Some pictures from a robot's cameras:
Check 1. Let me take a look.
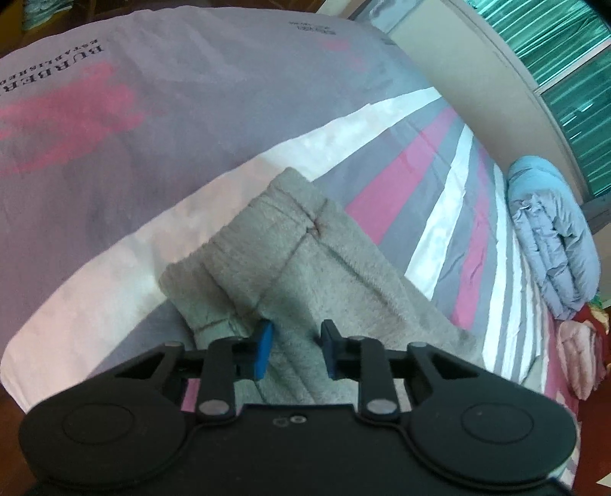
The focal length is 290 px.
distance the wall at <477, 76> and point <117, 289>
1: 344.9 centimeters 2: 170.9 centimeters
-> 2: 170.9 centimeters
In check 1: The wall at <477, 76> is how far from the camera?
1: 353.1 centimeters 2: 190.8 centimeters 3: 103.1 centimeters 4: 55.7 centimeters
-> 3: 103.1 centimeters
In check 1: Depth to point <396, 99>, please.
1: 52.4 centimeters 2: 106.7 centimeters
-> 1: 52.4 centimeters
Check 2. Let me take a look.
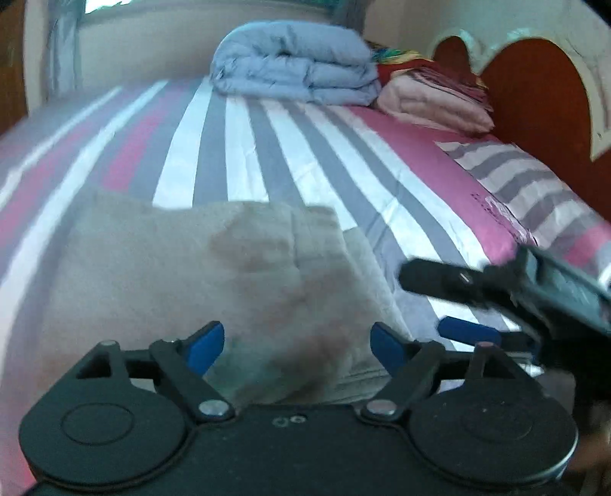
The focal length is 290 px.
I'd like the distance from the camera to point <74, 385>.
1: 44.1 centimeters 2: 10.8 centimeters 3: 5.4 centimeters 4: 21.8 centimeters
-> 3: 5.4 centimeters
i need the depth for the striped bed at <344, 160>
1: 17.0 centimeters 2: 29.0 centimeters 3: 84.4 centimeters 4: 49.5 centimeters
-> 4: 49.5 centimeters
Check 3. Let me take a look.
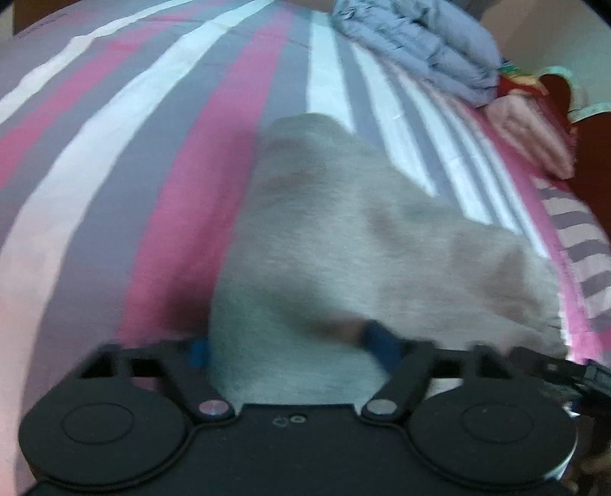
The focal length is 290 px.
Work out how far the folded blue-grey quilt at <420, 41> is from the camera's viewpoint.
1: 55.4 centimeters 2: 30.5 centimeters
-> 1: 55.4 centimeters
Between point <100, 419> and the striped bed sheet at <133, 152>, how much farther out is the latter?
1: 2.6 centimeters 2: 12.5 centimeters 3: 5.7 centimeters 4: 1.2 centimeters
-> 2: 12.5 centimeters
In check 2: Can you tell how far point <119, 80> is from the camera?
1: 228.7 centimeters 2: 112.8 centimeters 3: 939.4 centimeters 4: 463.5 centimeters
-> 2: 112.8 centimeters
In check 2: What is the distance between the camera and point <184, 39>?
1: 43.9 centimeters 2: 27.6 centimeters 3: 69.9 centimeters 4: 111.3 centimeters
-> 4: 111.3 centimeters
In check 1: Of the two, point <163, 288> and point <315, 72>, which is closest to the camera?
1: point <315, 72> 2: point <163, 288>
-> 2: point <163, 288>
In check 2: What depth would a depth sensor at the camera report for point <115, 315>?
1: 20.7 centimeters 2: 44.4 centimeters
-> 1: 20.7 centimeters
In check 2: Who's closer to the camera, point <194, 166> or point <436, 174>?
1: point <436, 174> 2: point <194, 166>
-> 2: point <194, 166>
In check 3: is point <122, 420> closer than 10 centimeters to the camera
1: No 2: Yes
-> 2: Yes
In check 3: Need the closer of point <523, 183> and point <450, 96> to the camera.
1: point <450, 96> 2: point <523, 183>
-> 2: point <523, 183>
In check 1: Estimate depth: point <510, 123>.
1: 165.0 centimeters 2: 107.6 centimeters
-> 2: 107.6 centimeters
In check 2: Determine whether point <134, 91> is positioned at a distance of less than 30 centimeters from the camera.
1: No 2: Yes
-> 1: No
